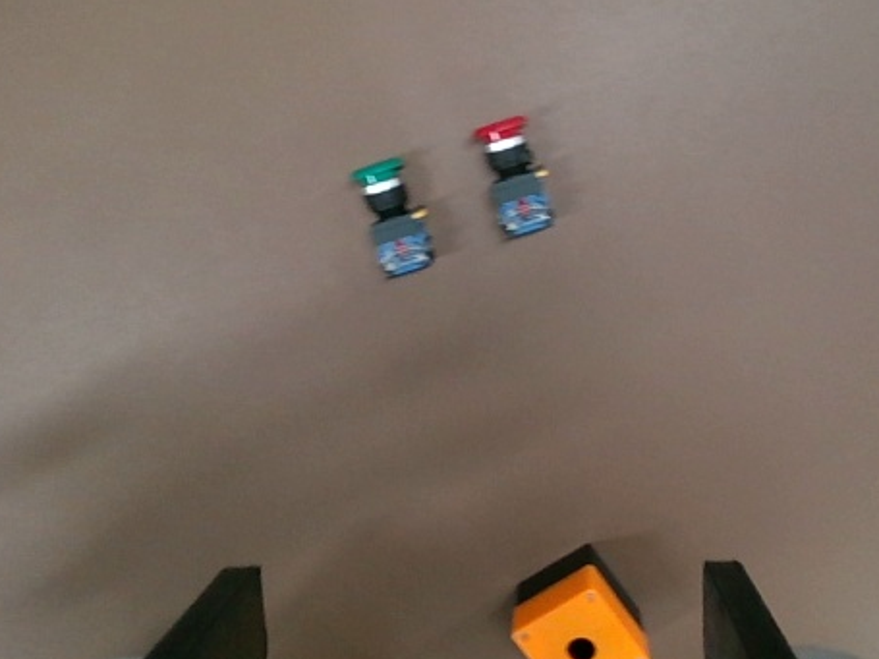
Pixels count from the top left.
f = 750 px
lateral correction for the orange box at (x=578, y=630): Right
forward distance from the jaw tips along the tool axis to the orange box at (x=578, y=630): 354 millimetres
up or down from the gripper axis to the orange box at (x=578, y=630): Down
